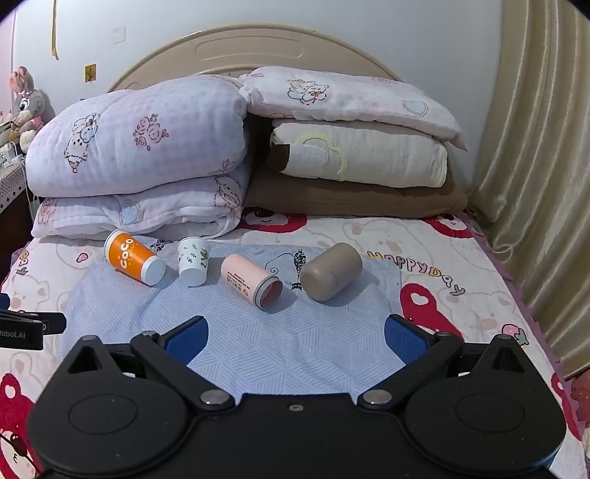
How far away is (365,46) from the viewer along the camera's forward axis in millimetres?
803

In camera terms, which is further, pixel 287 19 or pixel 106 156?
pixel 287 19

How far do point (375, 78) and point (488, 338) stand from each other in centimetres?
84.5

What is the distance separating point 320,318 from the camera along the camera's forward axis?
18.68 inches

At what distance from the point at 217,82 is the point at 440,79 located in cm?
92.8

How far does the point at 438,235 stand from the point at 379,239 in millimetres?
193

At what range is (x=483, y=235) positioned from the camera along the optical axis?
727 millimetres

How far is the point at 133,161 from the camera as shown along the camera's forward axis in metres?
0.494

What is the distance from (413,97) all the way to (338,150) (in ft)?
0.950

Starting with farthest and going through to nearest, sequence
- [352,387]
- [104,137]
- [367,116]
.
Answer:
1. [367,116]
2. [104,137]
3. [352,387]

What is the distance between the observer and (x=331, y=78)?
0.664 meters

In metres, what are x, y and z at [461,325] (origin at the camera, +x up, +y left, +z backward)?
(-0.145, -0.348, -0.489)

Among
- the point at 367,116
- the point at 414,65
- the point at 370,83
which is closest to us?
the point at 367,116

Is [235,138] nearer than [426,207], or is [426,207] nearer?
[235,138]

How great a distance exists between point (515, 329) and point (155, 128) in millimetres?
899

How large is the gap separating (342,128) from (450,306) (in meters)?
0.489

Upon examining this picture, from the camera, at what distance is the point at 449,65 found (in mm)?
823

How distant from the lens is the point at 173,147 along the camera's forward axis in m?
0.495

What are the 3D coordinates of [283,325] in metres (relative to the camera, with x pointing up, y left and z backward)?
(-0.117, 0.020, -0.459)

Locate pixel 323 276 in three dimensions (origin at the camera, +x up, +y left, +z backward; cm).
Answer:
(-3.3, -4.8, -46.3)

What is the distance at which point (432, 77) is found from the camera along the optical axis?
0.866m

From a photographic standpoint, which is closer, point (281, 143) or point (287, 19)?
point (281, 143)

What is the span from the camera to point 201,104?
0.480 metres
